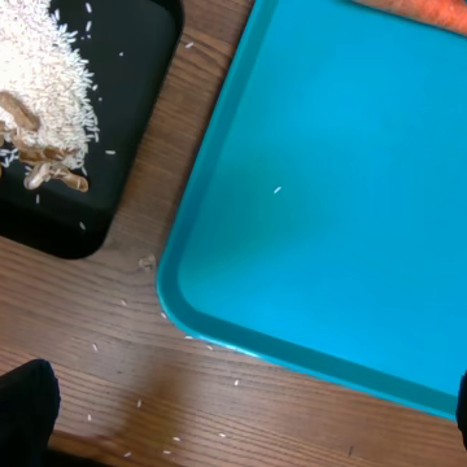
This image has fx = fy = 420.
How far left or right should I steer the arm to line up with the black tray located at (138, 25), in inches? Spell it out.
three inches left
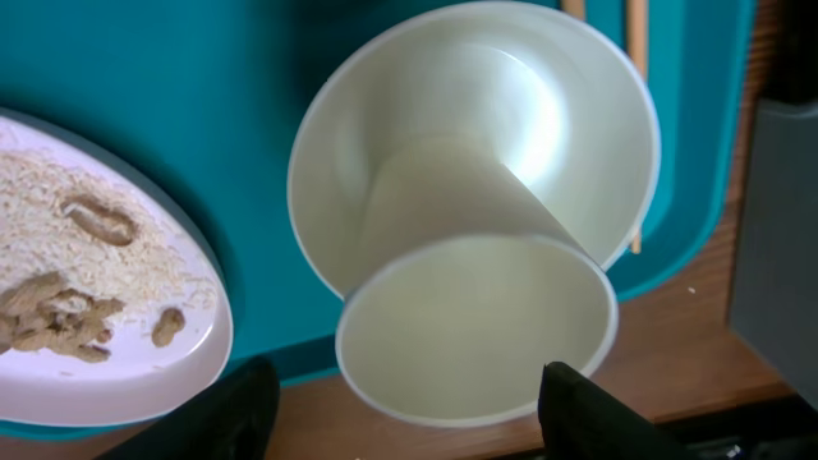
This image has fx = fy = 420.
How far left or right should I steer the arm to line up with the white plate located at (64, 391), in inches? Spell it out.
eight inches left
